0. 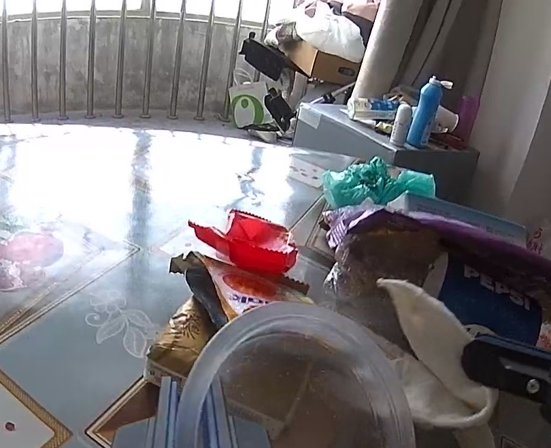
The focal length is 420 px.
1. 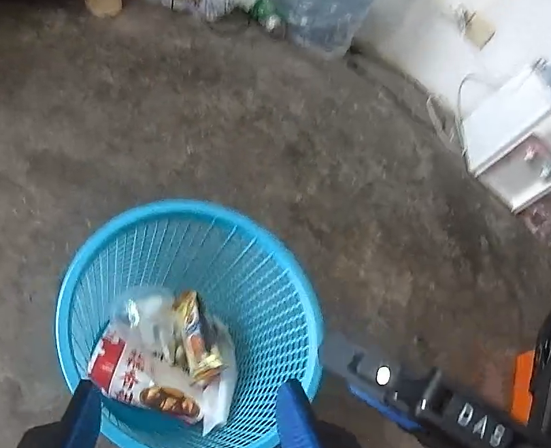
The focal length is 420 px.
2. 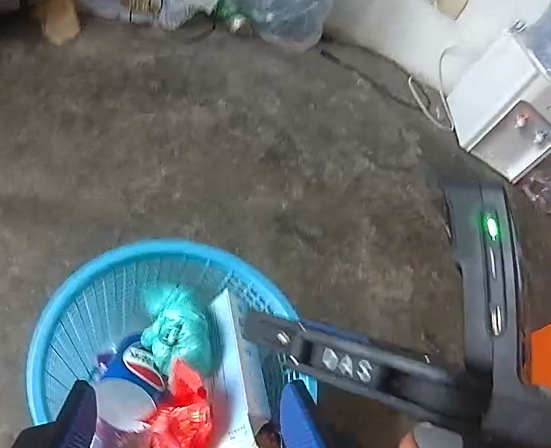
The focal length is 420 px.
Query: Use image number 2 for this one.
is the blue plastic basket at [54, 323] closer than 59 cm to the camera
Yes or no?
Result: yes
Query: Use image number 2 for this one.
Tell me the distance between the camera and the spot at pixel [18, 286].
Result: 48.6 cm
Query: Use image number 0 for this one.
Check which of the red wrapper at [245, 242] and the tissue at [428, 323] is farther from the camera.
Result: the red wrapper
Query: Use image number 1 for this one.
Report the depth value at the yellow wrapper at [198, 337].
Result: 44.7 cm
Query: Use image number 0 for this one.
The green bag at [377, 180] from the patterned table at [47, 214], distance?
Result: 30.1 cm
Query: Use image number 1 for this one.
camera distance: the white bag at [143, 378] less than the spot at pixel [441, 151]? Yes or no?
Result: yes
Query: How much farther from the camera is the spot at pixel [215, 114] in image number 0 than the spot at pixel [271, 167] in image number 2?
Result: 152.1 cm
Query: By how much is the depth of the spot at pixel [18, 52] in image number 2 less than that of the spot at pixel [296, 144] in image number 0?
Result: 53.5 cm
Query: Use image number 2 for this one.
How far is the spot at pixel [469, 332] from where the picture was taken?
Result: 12.9 cm
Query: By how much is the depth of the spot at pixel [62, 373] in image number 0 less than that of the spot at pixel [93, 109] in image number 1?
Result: 48.0 cm
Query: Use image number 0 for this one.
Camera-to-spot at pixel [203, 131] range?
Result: 207.9 cm
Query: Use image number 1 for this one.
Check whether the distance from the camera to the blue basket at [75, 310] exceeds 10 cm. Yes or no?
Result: yes
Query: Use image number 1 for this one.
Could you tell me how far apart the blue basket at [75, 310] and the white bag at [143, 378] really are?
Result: 13.5 cm
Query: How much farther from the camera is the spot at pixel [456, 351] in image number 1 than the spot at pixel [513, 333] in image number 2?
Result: 68.9 cm
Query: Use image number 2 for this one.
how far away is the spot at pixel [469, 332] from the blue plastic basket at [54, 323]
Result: 30.8 cm
